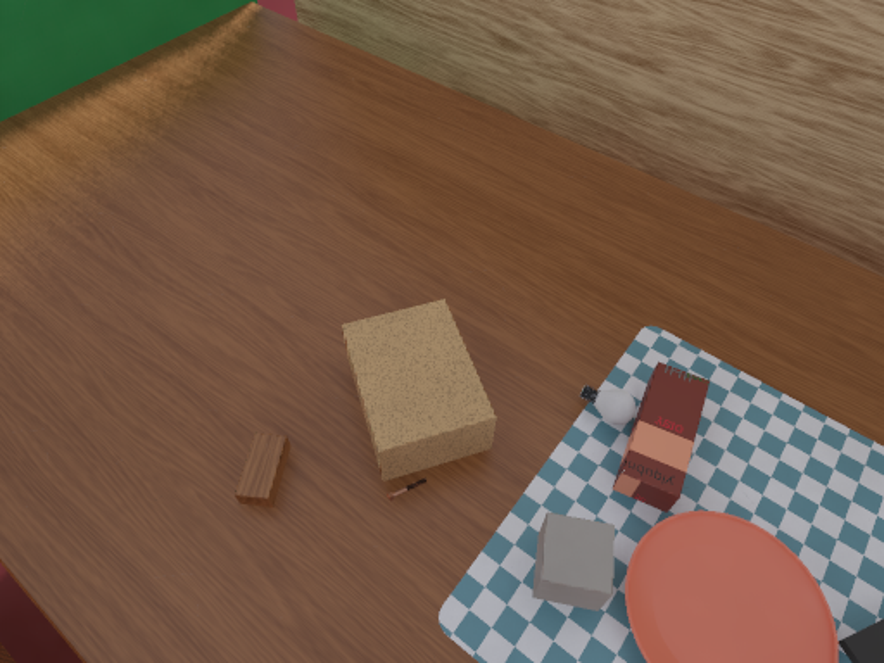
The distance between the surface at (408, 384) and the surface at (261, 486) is 5.3 inches.
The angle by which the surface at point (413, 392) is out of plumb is 90 degrees.
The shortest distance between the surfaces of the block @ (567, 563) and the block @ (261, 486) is 7.9 inches.
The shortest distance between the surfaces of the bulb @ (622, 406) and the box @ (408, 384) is 3.3 inches.
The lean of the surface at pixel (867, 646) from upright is 90 degrees.
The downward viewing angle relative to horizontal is 53 degrees.
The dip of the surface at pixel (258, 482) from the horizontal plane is 0 degrees.
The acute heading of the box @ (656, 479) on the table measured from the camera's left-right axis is 64 degrees.
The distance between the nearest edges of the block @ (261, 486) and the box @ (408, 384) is 2.5 inches.
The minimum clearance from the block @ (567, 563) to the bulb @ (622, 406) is 3.9 inches.
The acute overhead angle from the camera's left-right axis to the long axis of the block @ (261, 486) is 84 degrees.
